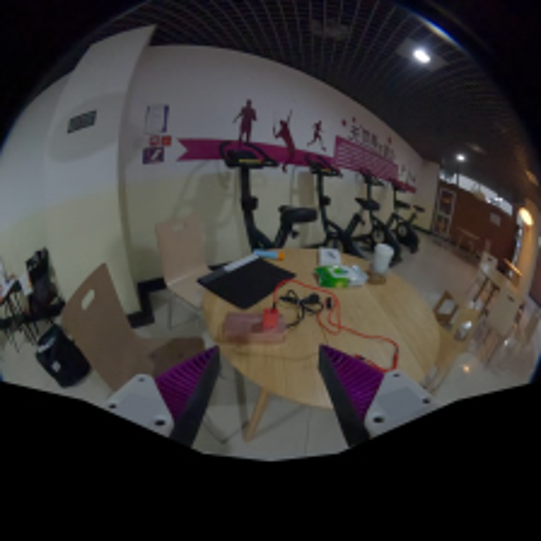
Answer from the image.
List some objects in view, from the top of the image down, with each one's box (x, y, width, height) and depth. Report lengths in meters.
- wooden chair: [155, 215, 55, 113]; 1.378 m
- white cup: [372, 244, 22, 31]; 0.828 m
- wooden chair: [60, 263, 145, 128]; 0.728 m
- green tissue pack: [314, 266, 53, 21]; 0.807 m
- black cable: [280, 290, 44, 38]; 0.659 m
- red charger: [263, 309, 15, 22]; 0.523 m

